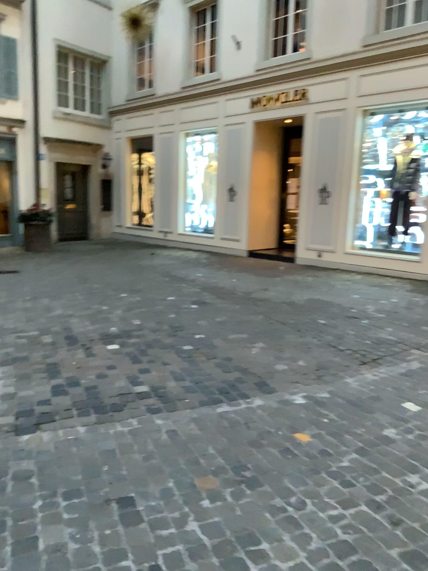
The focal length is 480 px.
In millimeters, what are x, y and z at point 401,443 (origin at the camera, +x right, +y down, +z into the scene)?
(1010, 883, 2557)

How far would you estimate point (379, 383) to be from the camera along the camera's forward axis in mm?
3430

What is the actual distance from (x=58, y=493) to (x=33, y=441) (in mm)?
525

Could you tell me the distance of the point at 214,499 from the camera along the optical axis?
2059mm

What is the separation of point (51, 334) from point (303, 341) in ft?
7.54

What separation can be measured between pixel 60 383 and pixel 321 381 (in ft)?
6.08

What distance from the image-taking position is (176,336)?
4.39 meters

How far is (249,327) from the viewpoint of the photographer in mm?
4703

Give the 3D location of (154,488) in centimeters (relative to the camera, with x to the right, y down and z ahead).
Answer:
(-27, 94, 213)

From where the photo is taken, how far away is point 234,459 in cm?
239

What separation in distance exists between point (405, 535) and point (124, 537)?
1084 mm

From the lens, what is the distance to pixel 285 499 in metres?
2.07

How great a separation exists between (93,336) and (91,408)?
4.71 feet

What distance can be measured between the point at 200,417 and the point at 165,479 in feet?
2.26

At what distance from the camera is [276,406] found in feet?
9.99

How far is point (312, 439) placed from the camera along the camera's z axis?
261 centimetres

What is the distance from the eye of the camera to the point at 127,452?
96.2 inches

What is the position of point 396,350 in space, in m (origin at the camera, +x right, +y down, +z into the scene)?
(1.61, 0.62, 4.19)
